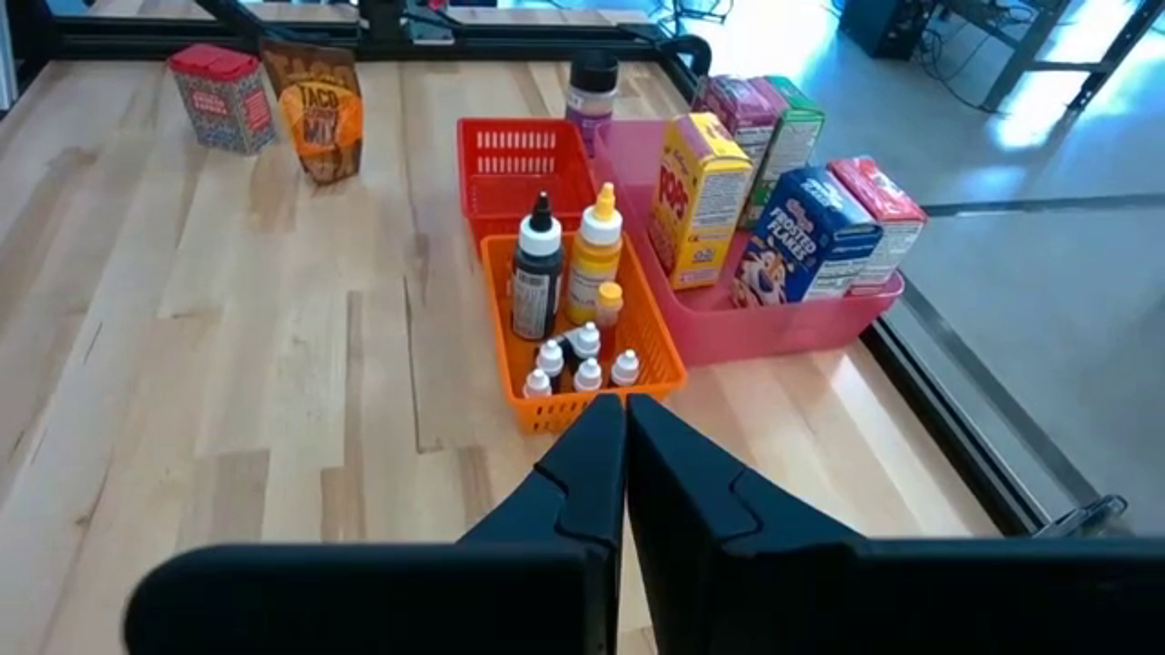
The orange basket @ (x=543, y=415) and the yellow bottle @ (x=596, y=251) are twelve centimetres apart.
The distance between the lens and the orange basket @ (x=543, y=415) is thirty-seven centimetres.
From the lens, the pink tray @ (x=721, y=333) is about forty-two centimetres away.
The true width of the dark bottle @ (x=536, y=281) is three centimetres.
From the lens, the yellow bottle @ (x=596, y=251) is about forty centimetres away.
